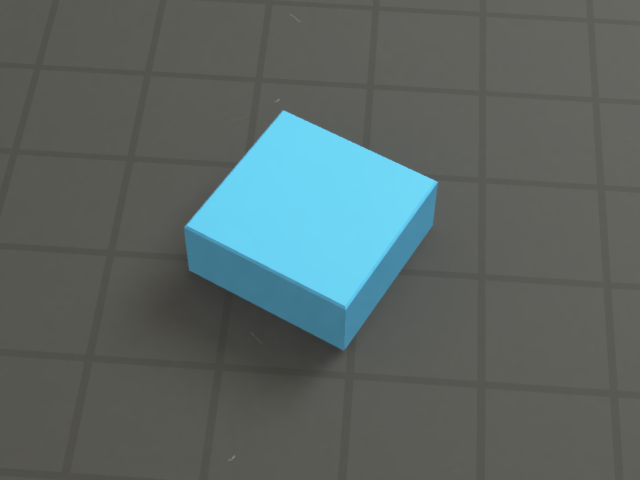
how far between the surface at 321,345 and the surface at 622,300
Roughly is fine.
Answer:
~4 inches
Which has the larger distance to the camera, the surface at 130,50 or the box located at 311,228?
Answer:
the surface at 130,50
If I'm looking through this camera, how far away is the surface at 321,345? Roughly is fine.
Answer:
~18 inches
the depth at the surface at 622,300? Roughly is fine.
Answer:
~19 inches
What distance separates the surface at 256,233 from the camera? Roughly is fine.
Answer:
~18 inches
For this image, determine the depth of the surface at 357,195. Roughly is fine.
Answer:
~19 inches
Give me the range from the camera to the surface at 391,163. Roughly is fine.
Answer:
~19 inches
